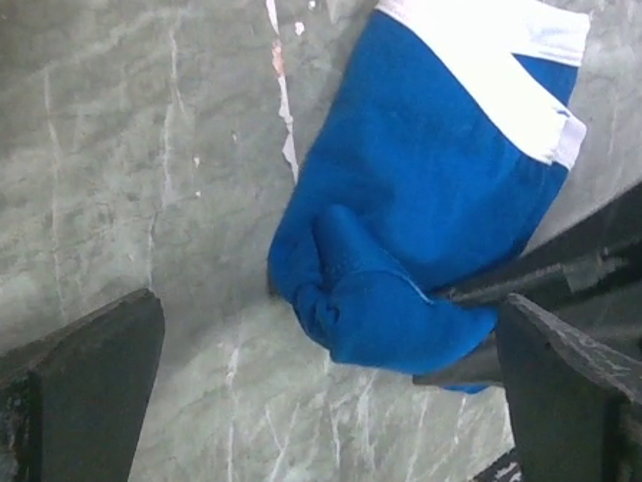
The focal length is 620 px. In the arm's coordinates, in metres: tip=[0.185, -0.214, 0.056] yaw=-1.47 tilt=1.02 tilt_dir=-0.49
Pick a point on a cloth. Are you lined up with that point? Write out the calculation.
Cloth: at (452, 135)
Spot straight below the gripper: (228, 275)
Error right in the image ≈ 0.074 m
Error up in the image ≈ 0.044 m
Image right, in the arm's axes = (cos(yaw), sin(yaw)) = (cos(-1.47), sin(-1.47)) = (0.101, -0.995)
Image up, in the arm's axes = (-sin(yaw), cos(yaw)) = (0.995, 0.101)
Move = error right × image right + error up × image up = 0.074 × (0.101, -0.995) + 0.044 × (0.995, 0.101) = (0.051, -0.069) m
Target = tip + move = (0.185, -0.214) + (0.051, -0.069) = (0.236, -0.283) m
Length of the move = √(0.051² + (-0.069)²) = 0.086 m
Lined up (within 0.02 m)? 0.086 ≥ 0.02, so no
